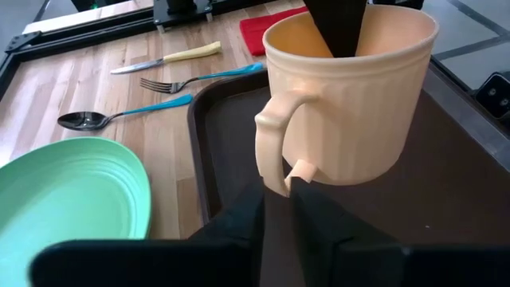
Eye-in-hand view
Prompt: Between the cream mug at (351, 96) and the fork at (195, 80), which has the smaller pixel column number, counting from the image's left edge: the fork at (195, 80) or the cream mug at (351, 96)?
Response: The fork.

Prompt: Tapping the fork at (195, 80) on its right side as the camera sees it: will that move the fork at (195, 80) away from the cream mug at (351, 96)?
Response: Yes.

